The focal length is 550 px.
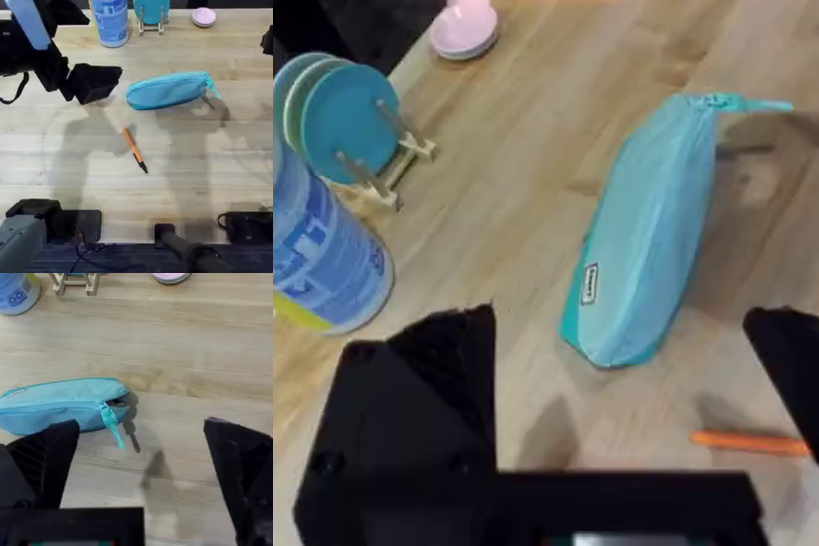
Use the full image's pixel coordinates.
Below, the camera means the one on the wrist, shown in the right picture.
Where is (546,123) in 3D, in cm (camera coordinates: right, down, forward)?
(0.0, -15.2, 56.8)

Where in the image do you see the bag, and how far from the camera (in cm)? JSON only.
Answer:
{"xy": [652, 228], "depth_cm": 39.4}

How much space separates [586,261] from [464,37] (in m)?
0.327

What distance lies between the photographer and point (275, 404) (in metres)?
0.489

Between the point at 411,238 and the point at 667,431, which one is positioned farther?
the point at 411,238

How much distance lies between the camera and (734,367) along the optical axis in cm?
44.1

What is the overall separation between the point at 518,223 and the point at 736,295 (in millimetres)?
201

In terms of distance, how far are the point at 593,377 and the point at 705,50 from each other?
0.351 meters

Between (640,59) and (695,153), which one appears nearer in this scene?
(695,153)

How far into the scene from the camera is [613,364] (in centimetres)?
42.7

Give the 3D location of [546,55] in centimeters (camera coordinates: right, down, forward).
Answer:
(0.0, -23.7, 60.6)

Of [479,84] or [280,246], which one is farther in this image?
[479,84]

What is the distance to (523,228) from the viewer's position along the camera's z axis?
1.712ft

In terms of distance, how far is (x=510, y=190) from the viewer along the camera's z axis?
542mm

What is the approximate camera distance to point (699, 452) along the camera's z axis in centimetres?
42.0

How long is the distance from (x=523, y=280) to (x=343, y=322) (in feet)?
0.546

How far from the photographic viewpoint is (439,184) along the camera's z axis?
0.560 metres

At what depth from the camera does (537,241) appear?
1.687 ft
